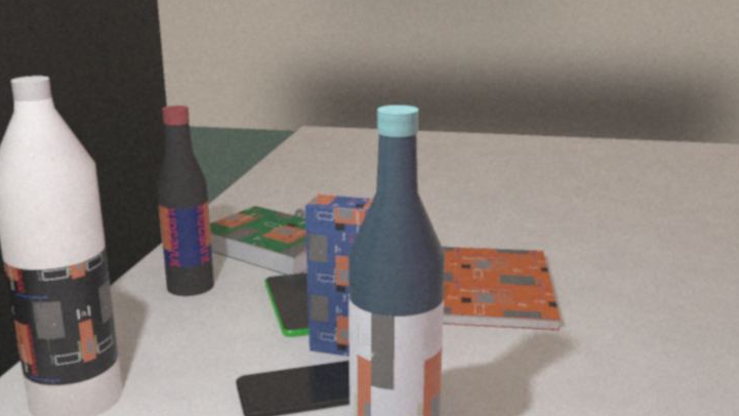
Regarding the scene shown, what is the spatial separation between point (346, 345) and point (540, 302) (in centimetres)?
24.6

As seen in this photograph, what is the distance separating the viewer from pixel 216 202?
1333 mm

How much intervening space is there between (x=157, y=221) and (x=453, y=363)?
1225 mm

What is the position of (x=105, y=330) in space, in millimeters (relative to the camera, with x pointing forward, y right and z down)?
(733, -245, 113)

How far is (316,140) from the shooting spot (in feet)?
5.643

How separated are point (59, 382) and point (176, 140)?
32.9cm

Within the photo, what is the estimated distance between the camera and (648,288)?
39.86 inches

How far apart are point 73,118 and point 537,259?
941 mm

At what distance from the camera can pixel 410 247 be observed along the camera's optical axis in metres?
0.599

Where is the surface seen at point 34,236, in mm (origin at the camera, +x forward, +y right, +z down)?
(670, -284, 24)

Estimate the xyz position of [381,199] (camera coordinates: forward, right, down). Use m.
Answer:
(0.605, 0.009, -0.007)

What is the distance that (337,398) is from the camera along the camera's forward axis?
2.490ft

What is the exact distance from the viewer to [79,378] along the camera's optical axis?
28.42 inches

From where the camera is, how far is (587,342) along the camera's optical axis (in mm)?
880

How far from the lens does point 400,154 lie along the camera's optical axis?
0.591 meters

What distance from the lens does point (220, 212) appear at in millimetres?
1284
